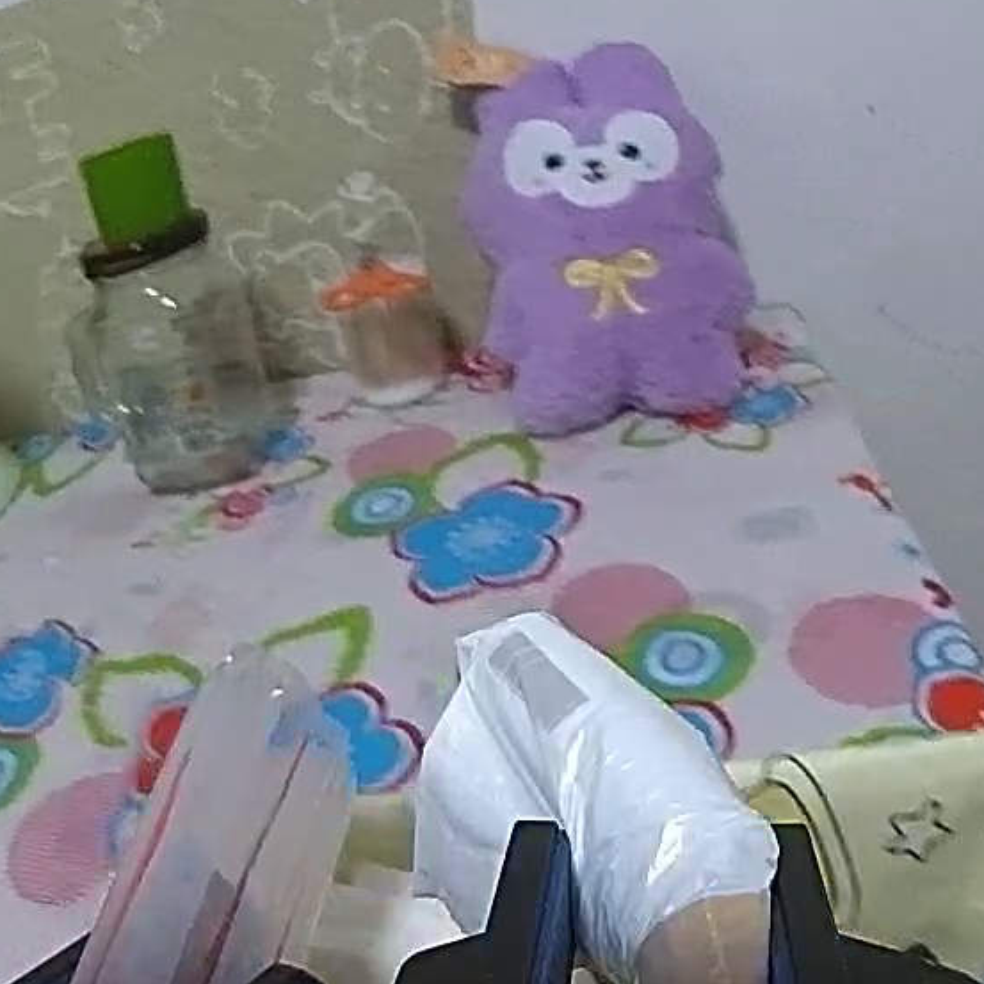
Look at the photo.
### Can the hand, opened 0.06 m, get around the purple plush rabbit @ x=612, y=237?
No

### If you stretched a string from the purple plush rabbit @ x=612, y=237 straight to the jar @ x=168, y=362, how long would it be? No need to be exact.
0.24 m

